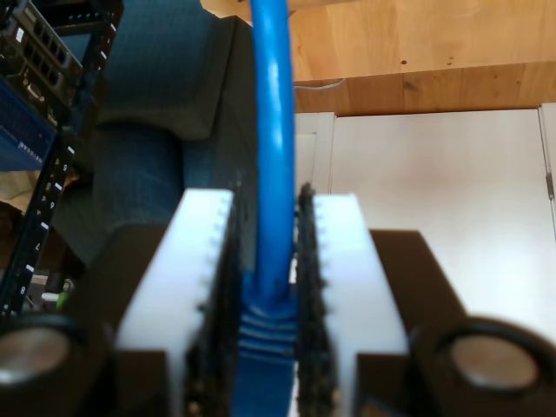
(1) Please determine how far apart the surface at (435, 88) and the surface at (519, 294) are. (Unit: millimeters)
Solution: Straight line: 829 mm.
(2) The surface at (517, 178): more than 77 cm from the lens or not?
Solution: yes
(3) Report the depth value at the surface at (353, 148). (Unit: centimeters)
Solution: Approximately 211 cm.
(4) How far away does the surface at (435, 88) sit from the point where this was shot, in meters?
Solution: Maybe 2.04 m.
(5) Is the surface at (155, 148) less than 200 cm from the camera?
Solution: yes
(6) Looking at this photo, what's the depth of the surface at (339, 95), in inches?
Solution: Approximately 85 in.
